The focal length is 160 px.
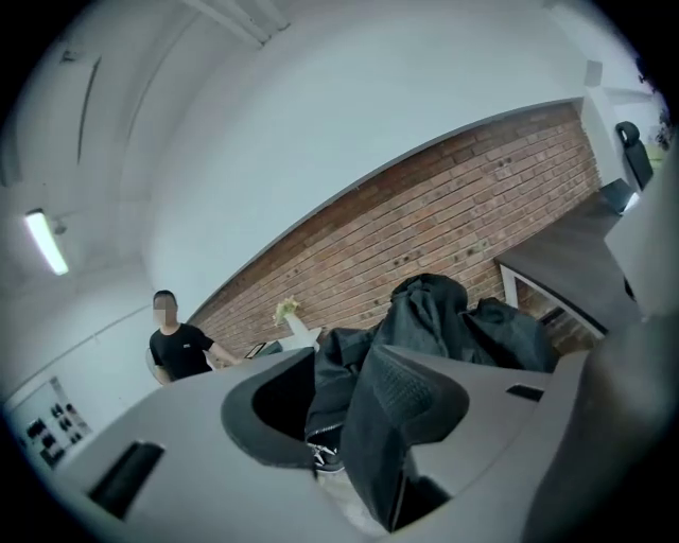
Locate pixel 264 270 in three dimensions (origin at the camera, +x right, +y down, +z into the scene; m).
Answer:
(-0.560, -0.002, 1.112)

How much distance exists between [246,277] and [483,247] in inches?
63.38

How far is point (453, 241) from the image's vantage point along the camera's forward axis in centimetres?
72.5

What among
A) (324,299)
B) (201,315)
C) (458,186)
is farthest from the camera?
(201,315)

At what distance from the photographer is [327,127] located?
0.616m

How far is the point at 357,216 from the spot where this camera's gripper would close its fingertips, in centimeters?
80.1

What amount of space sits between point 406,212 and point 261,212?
2.623 ft

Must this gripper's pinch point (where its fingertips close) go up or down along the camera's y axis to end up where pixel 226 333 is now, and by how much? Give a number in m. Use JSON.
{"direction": "down", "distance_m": 0.685}

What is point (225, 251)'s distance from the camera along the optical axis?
101.7cm

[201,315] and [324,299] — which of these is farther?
[201,315]

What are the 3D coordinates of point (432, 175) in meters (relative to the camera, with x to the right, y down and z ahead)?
(0.451, -0.474, 0.660)

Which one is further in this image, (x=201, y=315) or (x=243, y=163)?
(x=201, y=315)

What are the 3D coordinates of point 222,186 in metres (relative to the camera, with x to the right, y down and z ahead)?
(-0.799, -0.574, 0.859)

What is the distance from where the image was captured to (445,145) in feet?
1.935

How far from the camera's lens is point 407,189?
0.716 metres

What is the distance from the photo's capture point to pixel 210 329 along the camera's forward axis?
5.623 ft

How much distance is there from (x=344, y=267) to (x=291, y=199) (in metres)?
0.477

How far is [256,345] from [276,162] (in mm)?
1618

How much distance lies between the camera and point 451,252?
2.442 ft

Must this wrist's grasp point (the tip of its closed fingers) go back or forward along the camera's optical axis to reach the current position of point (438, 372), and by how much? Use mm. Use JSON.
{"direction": "back", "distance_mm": 54}

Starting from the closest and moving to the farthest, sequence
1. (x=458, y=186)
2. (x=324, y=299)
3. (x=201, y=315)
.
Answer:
1. (x=458, y=186)
2. (x=324, y=299)
3. (x=201, y=315)

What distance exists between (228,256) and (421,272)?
4.173ft

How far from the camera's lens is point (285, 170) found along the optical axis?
28.79 inches

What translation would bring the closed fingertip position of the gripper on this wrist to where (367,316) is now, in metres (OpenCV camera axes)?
(0.161, 0.236, 0.881)

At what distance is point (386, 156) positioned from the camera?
1.973 ft

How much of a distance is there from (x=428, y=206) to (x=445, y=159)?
0.851ft
